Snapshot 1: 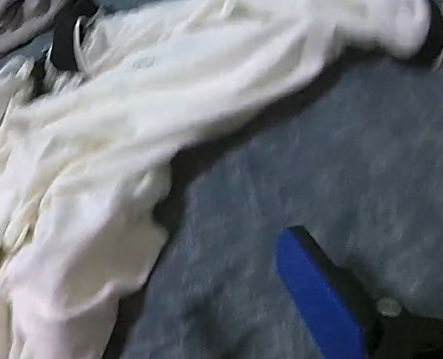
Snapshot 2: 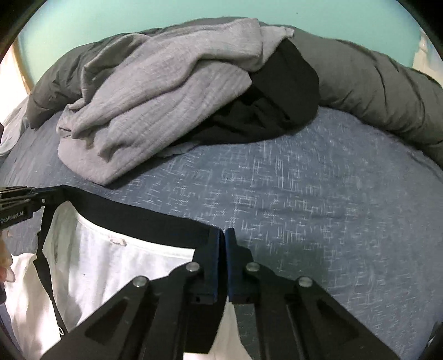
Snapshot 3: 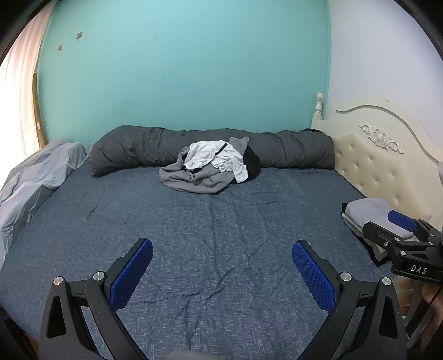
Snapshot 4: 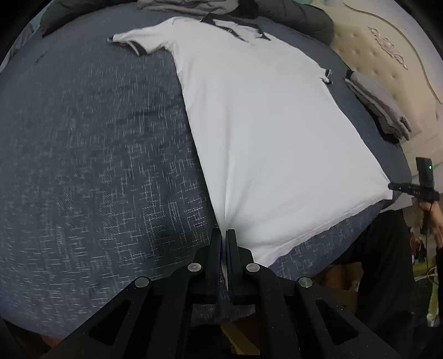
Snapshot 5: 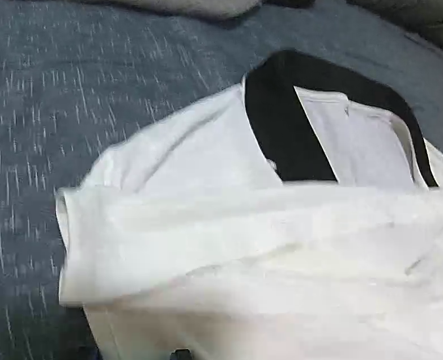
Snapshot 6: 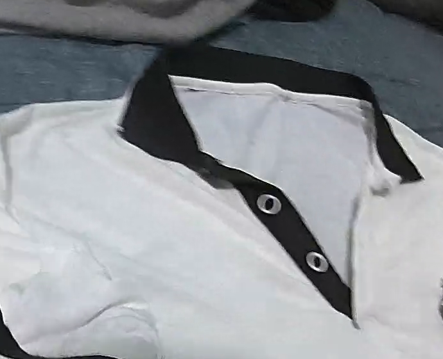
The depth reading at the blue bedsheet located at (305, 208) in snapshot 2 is 0.196 m.
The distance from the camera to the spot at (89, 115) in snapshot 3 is 0.939 m.
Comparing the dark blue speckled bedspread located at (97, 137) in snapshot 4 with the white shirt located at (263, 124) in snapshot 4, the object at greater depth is the white shirt.
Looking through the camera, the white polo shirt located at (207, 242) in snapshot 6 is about 0.204 m away.
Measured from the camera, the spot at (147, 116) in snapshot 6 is 0.253 m away.
